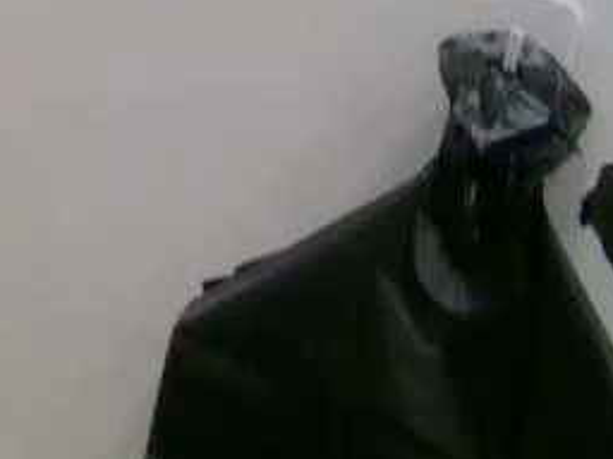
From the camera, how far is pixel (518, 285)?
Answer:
0.444 m
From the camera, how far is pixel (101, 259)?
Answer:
0.556 m
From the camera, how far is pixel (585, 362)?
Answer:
0.424 m
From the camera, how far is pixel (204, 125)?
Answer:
0.536 m
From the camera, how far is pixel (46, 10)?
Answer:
0.584 m
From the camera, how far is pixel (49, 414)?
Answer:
0.563 m
